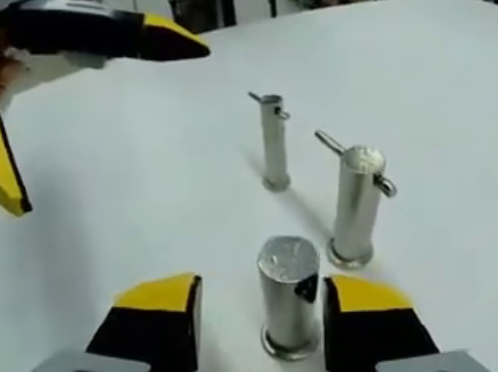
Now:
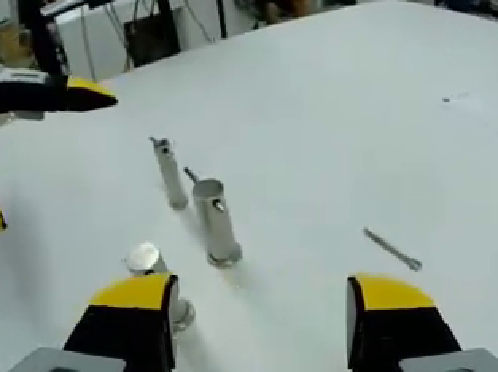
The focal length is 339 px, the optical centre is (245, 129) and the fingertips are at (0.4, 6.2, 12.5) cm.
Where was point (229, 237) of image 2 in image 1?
[367, 233]
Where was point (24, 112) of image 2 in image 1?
[78, 54]
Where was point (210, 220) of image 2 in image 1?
[359, 204]
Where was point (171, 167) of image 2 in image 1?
[276, 135]
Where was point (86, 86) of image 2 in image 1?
[170, 27]
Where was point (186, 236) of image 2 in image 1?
[291, 226]
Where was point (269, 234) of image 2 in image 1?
[399, 228]
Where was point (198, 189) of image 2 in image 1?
[347, 159]
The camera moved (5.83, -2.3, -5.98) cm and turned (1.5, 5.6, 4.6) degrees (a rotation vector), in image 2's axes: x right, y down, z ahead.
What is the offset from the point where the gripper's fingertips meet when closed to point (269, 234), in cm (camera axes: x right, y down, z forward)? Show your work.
In image 1: (399, 228)
Lens distortion: too large to triangulate
Depth by eye ≈ 24.4 cm
Right of the camera ≈ 1.8 cm
Down from the camera ≈ 7.8 cm
From the fingertips = (right, down, depth) - fingertips = (1.8, 7.8, 24.4) - (0.4, 6.2, 12.5) = (1.4, 1.6, 11.9) cm
If I closed now, would that point be between the fingertips? no
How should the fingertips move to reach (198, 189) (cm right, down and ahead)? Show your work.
In image 1: (347, 159)
Lens distortion: small
Corrected for the turn = (347, 159) rotated by (-1.5, -5.6, -4.6) degrees = (314, 160)
Shift in x = 314 - 198 = 116 px
Pixels from centre = 314 - 245 = 69 px
Depth = (focal length · move right - pixels from centre · move ahead) / shift = (339 · 5.83 - 69 · (-5.98)) / 116 = (1976.37 - (-412.62)) / 116 = 2388.99 / 116 = 20.6 cm
Right of the camera = (x - centre x) · depth / focal length = (198 - 245) · 20.6 / 339 = -2.9 cm
Down from the camera = (y - centre y) · depth / focal length = (189 - 129) · 20.6 / 339 = 3.6 cm
From the fingertips = (right, down, depth) - fingertips = (-2.9, 3.6, 20.6) - (0.4, 6.2, 12.5) = (-3.3, -2.6, 8.1) cm
If I closed now, would that point be between the fingertips? no
